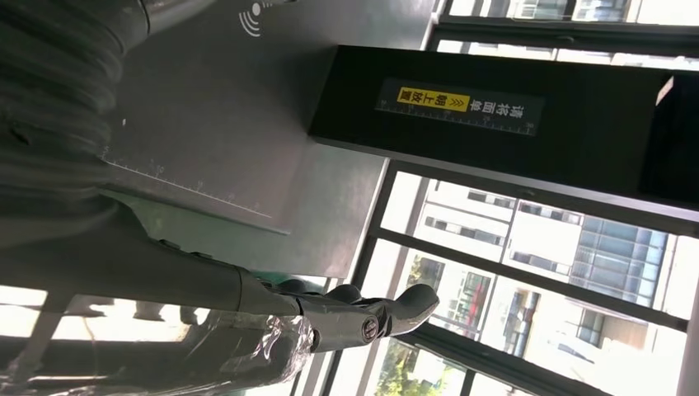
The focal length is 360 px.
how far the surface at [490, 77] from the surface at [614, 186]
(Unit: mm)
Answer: Approx. 178 millimetres
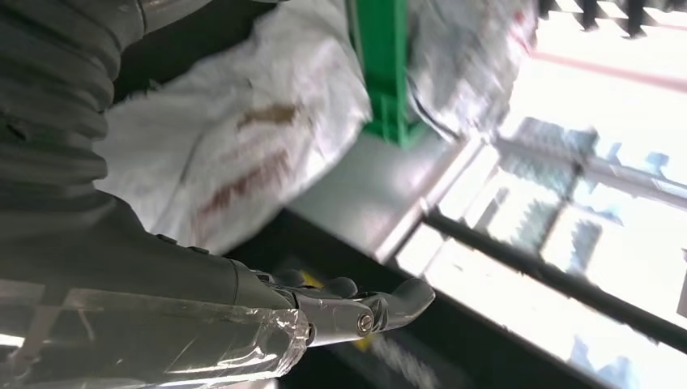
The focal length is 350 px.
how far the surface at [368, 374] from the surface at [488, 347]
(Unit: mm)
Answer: Approx. 100 millimetres
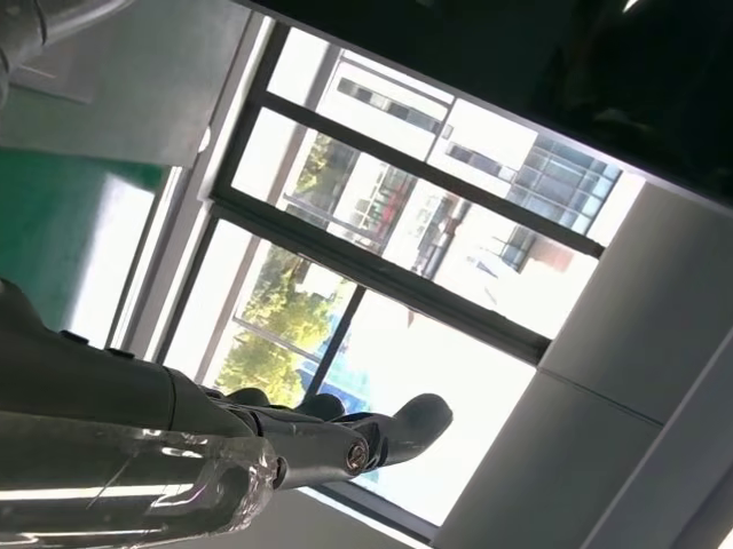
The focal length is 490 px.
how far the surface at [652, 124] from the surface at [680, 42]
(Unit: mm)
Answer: Approx. 59 millimetres
